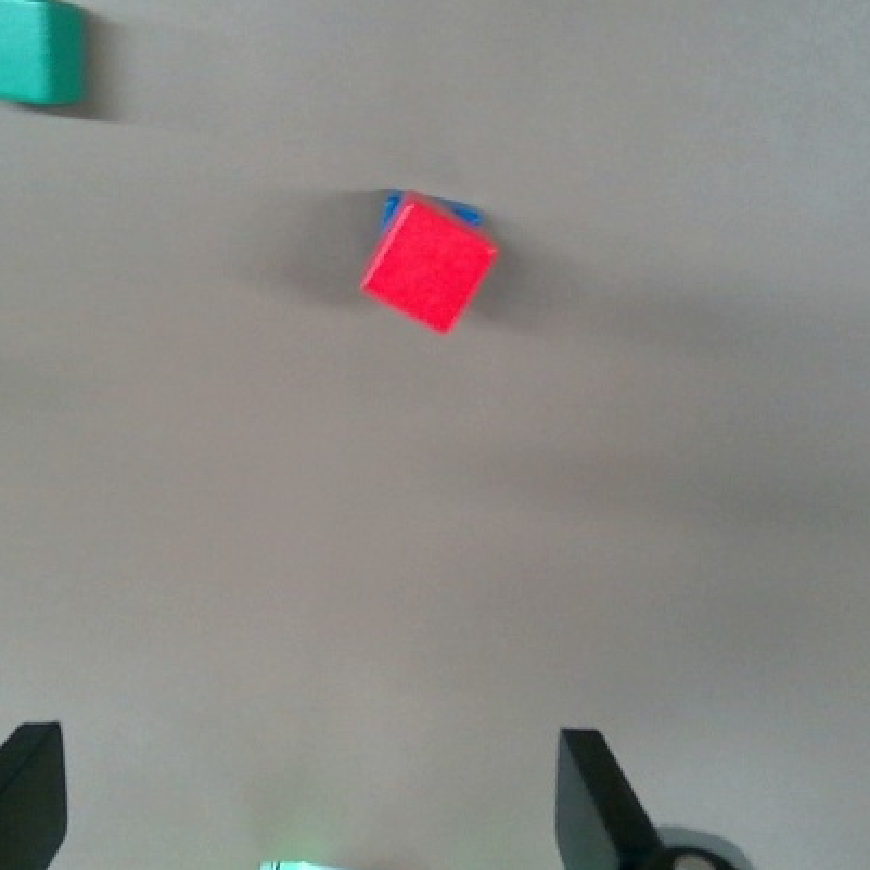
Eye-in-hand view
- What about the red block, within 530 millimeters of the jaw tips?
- Yes.
